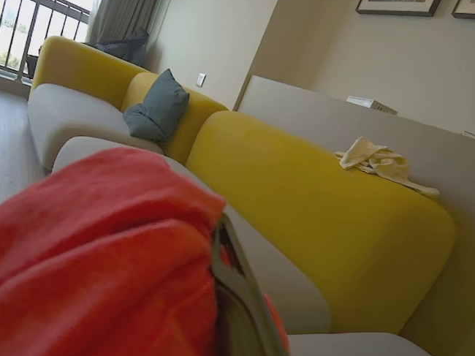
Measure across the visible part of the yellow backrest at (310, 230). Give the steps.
Actual size ~ 84.1 cm
Edges: (201, 179), (429, 287)
Apparent size = sqrt((429 - 201)**2 + (287 - 179)**2) = 252 px
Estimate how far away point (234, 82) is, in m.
2.019
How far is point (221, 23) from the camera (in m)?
2.290
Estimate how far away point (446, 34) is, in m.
1.374
